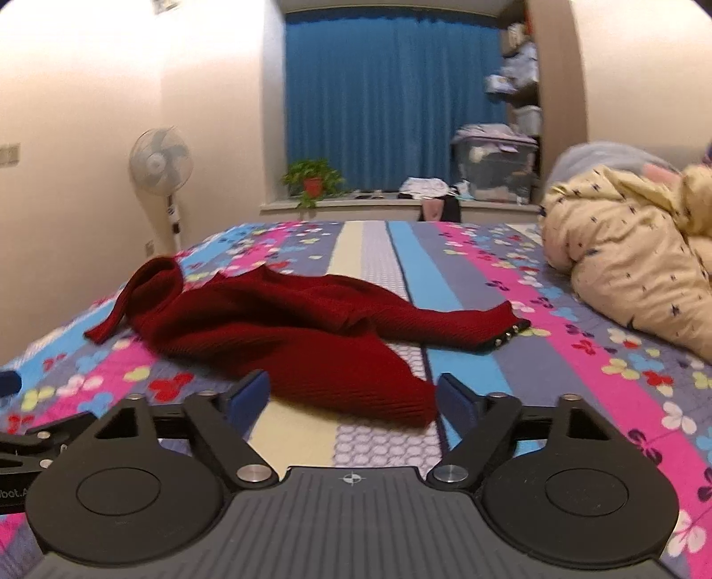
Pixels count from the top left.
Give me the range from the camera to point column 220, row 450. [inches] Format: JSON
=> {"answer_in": 2.5}
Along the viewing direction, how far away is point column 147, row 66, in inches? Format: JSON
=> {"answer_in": 61.6}
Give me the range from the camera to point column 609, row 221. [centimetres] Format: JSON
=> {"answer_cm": 56.5}
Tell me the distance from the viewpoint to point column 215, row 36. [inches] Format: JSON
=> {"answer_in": 65.3}
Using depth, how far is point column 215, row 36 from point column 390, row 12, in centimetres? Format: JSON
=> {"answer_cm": 147.6}
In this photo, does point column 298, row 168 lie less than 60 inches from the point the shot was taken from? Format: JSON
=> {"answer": false}
